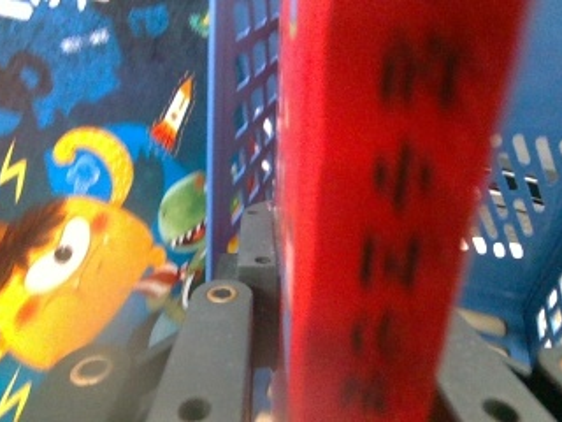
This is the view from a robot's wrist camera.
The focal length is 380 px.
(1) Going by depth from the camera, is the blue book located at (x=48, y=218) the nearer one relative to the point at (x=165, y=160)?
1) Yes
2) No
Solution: 1
